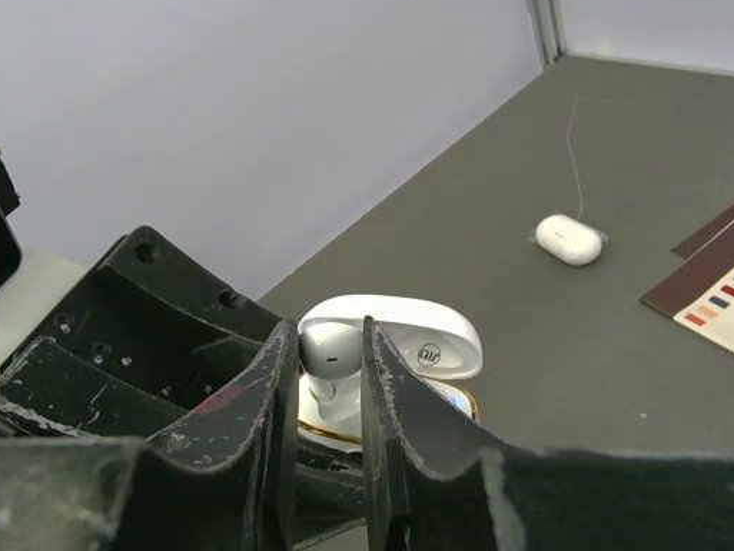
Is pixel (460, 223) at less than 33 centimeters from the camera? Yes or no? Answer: no
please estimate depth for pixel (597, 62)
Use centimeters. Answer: Around 76.5 centimeters.
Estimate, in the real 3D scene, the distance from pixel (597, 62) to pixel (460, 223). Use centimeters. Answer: approx 34.2 centimeters
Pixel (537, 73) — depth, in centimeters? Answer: Approximately 85.2 centimeters.
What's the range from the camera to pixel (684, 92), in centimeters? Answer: Maybe 65.0 centimeters.
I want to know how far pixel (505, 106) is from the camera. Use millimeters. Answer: Roughly 770 millimeters from the viewpoint.
